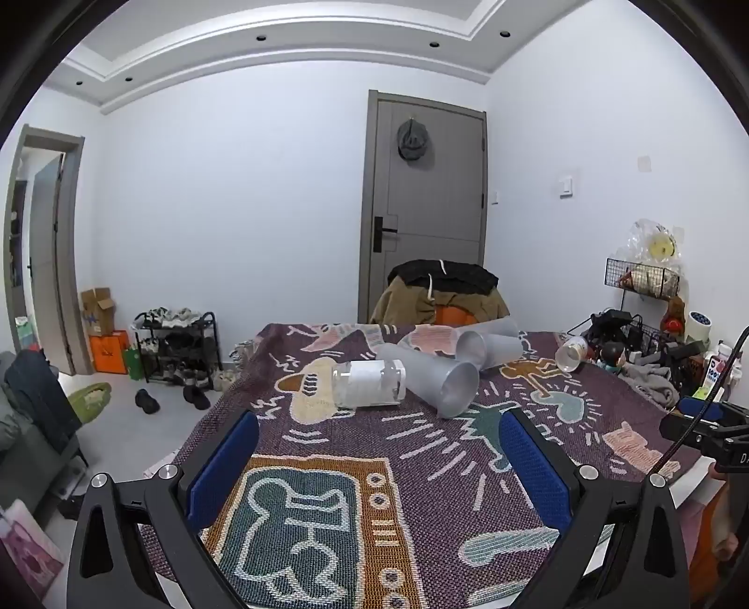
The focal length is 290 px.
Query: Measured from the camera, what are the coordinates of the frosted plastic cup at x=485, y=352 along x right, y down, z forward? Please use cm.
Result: 19.7, 4.8, 49.8
